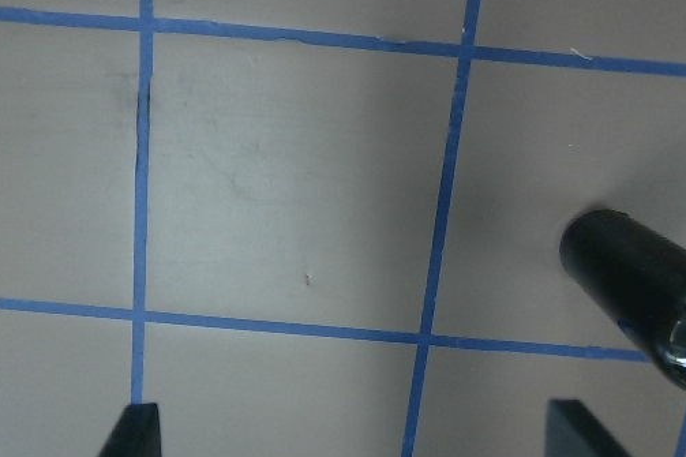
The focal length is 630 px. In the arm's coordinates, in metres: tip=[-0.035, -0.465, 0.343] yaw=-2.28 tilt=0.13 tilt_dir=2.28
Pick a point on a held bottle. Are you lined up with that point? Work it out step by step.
Held bottle: pixel (651, 295)
Spot straight below the gripper: (323, 161)
Offset right in the image ≈ 0.194 m
Offset up in the image ≈ -0.057 m
Image right, in the arm's axes = (cos(yaw), sin(yaw)) = (cos(-2.28), sin(-2.28)) = (-0.651, -0.759)
Image up, in the arm's axes = (-sin(yaw), cos(yaw)) = (0.759, -0.651)
Move = offset right × image right + offset up × image up = 0.194 × (-0.651, -0.759) + (-0.057) × (0.759, -0.651) = (-0.170, -0.110) m
Target = tip + move = (-0.035, -0.465) + (-0.170, -0.110) = (-0.205, -0.575) m
Length of the move = √((-0.170)² + (-0.110)²) = 0.202 m
Lined up (within 0.02 m)? 0.202 ≥ 0.02, so no
